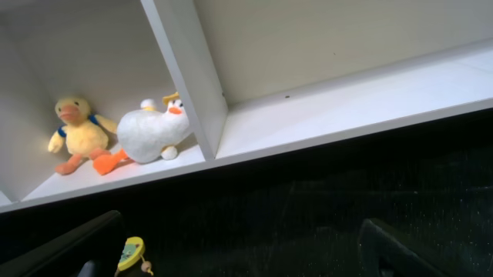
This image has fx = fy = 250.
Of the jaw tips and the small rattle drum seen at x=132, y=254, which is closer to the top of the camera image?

The jaw tips.

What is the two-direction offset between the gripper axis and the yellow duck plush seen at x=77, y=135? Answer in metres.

0.290 m left and 0.119 m down.

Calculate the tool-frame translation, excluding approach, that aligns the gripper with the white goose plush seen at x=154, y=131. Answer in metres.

0.126 m left and 0.075 m down.

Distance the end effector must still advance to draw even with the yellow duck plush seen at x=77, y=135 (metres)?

0.299 m.

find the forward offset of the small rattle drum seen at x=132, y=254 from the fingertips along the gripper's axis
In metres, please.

0.137 m.

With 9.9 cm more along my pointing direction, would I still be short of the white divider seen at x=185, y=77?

Yes.

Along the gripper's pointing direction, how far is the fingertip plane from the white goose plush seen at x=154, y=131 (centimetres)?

22.7 cm.

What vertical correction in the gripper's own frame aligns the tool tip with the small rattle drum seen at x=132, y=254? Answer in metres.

0.205 m down.

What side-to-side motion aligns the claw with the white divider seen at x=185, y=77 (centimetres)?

7.1 cm left.

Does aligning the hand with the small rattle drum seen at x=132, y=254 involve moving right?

No.

